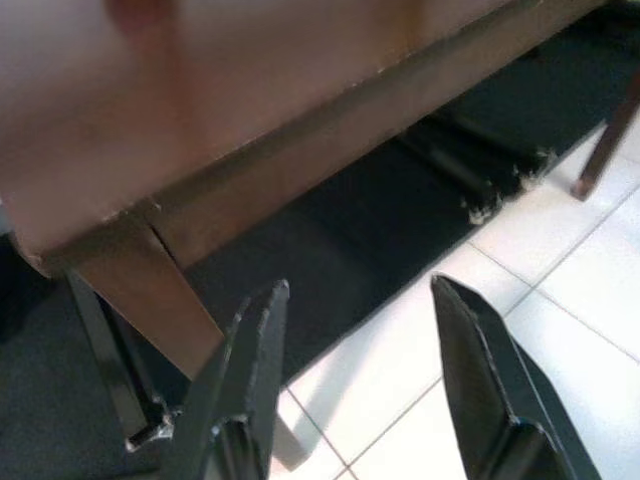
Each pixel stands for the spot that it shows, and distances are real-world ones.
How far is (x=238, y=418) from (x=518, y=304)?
901mm

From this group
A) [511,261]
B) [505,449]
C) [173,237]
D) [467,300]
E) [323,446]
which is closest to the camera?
[505,449]

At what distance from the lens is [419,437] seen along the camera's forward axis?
71.2 cm

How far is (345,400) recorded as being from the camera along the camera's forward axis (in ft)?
2.523

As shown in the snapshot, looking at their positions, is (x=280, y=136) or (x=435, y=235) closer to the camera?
(x=280, y=136)

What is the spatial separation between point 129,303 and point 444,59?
0.251 metres

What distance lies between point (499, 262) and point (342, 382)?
1.468 feet

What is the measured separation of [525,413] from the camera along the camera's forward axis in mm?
67

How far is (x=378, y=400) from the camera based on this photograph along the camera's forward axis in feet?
2.500

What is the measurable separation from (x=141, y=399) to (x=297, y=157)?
60.4 centimetres

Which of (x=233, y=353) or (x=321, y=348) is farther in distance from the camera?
(x=321, y=348)

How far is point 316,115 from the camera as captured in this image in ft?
0.748

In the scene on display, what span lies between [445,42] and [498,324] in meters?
0.233

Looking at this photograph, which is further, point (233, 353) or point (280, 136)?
point (280, 136)

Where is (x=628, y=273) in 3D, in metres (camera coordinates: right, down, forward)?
(0.665, 0.073, 0.869)

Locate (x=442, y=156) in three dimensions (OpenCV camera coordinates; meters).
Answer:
(0.290, -0.200, 0.963)

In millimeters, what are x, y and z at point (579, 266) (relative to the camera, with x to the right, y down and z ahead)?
(573, 59, 892)

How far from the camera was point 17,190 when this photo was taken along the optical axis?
0.655ft

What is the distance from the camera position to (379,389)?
77.5 centimetres

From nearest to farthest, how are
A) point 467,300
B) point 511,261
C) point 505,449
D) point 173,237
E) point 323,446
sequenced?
point 505,449
point 467,300
point 173,237
point 323,446
point 511,261

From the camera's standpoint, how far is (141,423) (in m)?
0.642

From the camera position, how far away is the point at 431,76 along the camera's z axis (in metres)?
0.276

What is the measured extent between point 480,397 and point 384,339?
78.7cm
